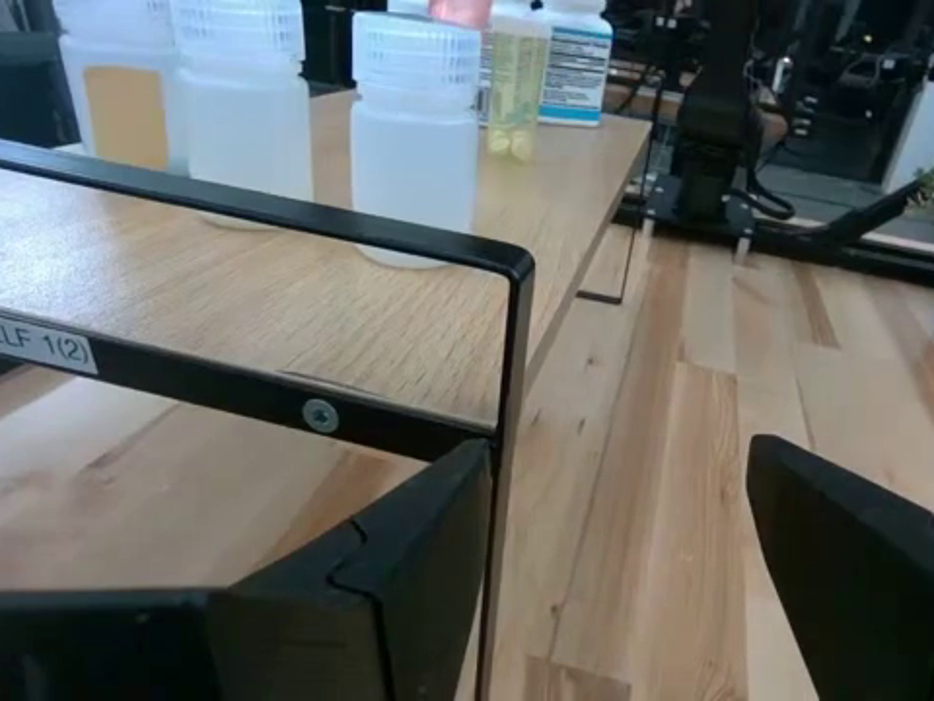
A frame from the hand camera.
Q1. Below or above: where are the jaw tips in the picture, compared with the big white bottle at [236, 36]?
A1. below

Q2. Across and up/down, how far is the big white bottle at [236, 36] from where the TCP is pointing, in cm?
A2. left: 9.2 cm, up: 7.8 cm

